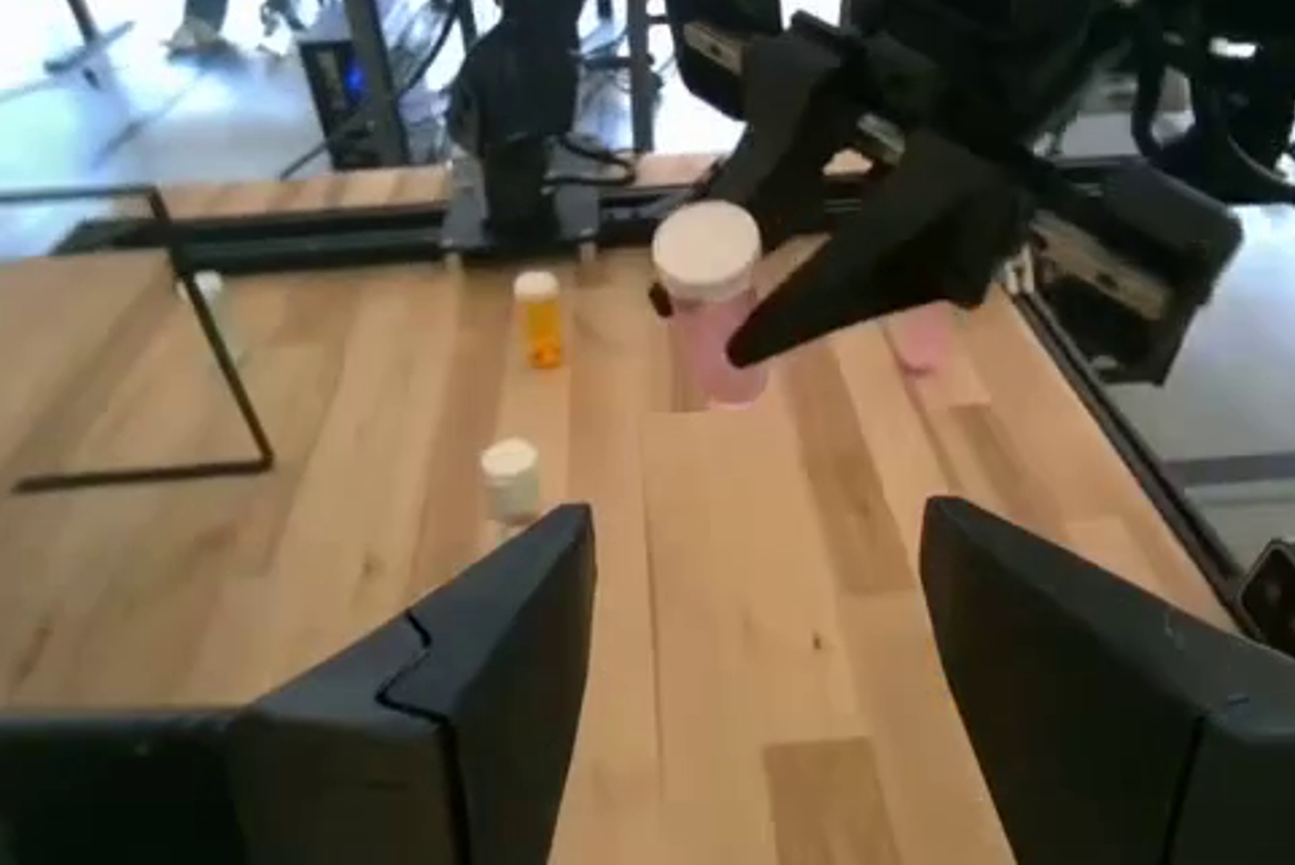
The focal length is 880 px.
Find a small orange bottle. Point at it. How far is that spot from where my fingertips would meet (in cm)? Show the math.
Where the fingertips would meet: pixel (757, 541), depth ≈ 11.0 cm
Small orange bottle: pixel (534, 286), depth ≈ 56.7 cm
Forward = object depth - fingertip depth = 56.7 - 11.0 = 45.7 cm
Right of the fingertips ≈ -10.2 cm
Down from the fingertips ≈ -8.5 cm
Total distance = sqrt(forward^2 + right^2 + down^2) = sqrt(45.7^2 + (-10.2)^2 + (-8.5)^2) = 47.6 cm
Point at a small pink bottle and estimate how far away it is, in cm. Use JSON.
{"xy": [706, 246], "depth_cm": 21.4}
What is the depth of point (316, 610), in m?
0.438
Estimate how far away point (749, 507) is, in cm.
48.5
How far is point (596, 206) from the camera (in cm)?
73.1
